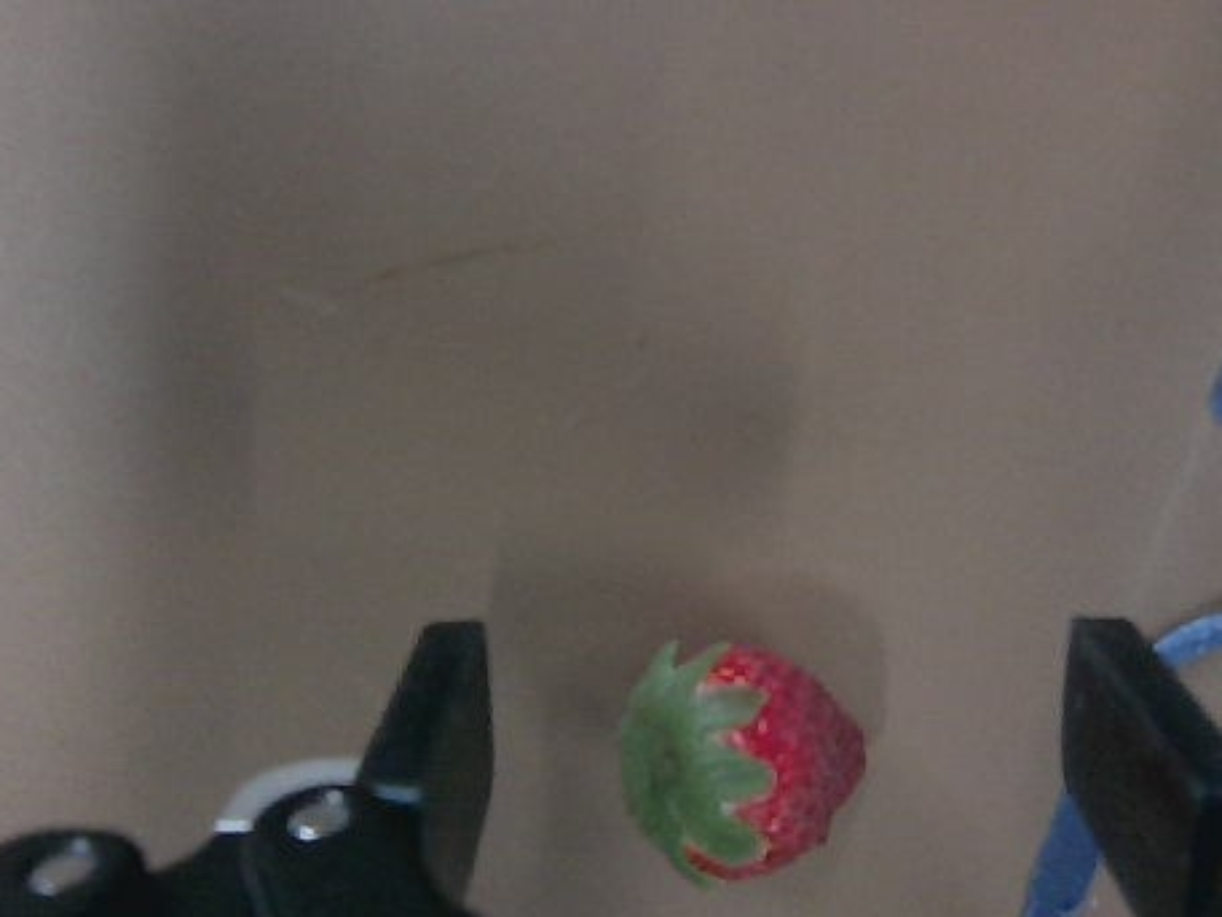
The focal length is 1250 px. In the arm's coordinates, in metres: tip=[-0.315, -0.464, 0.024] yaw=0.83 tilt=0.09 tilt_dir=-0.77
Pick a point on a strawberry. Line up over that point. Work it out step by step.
Strawberry: pixel (746, 754)
Spot straight below the gripper: (772, 638)
Offset right in the image ≈ -0.004 m
Offset up in the image ≈ -0.009 m
Image right, in the arm's axes = (cos(yaw), sin(yaw)) = (cos(0.83), sin(0.83)) = (0.675, 0.738)
Image up, in the arm's axes = (-sin(yaw), cos(yaw)) = (-0.738, 0.675)
Move = offset right × image right + offset up × image up = -0.004 × (0.675, 0.738) + (-0.009) × (-0.738, 0.675) = (0.004, -0.009) m
New position = tip + move = (-0.315, -0.464) + (0.004, -0.009) = (-0.311, -0.473) m
Length of the move = √(0.004² + (-0.009)²) = 0.010 m
Lined up already (within 0.02 m)? 0.010 < 0.02, so yes
